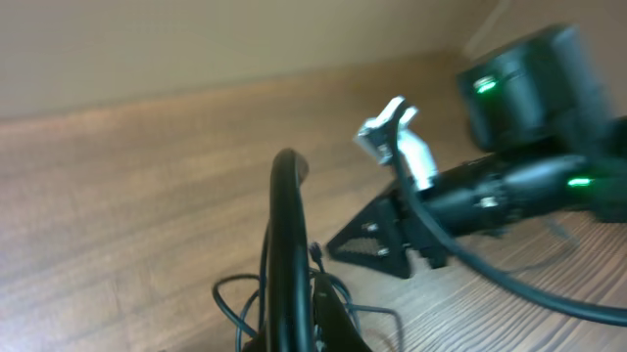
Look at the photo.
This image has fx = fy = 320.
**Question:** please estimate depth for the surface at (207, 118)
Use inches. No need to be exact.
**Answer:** 22

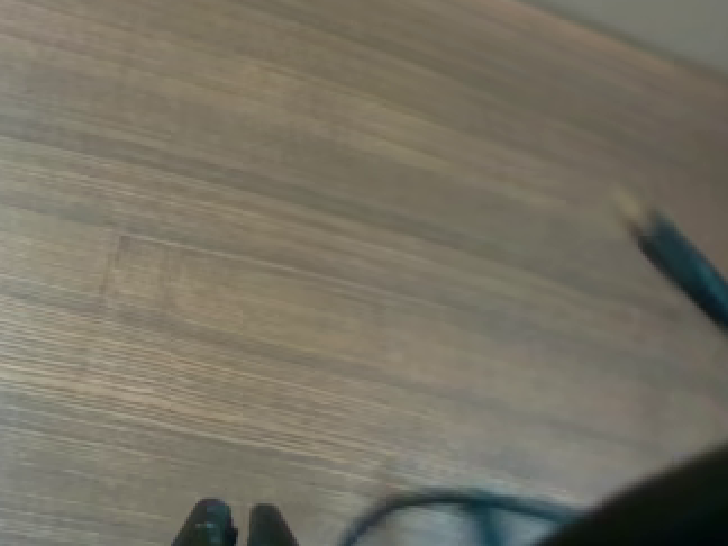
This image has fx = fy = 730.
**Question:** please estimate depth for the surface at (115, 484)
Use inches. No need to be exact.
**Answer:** 14

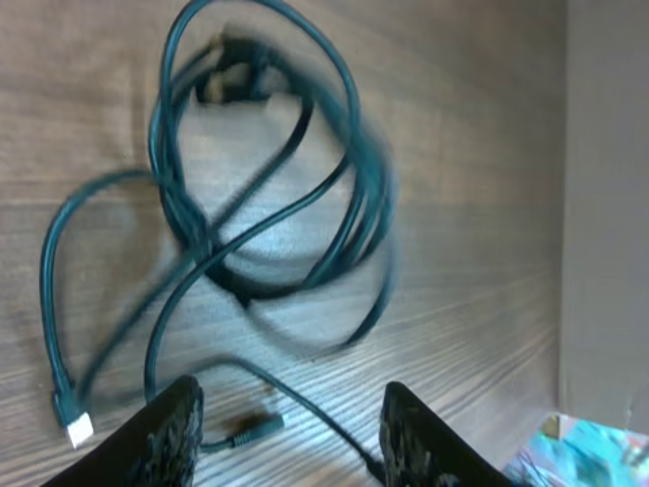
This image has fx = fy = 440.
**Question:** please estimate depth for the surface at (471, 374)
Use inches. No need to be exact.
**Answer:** 22

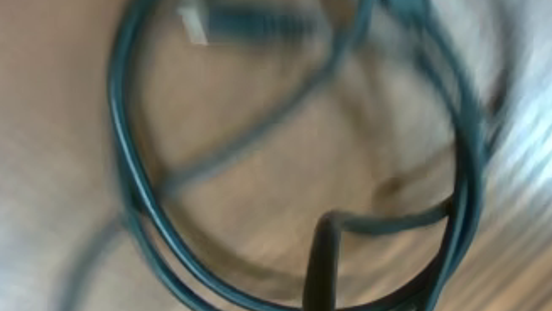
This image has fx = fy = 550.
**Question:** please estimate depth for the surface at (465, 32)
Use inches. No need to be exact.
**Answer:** 9

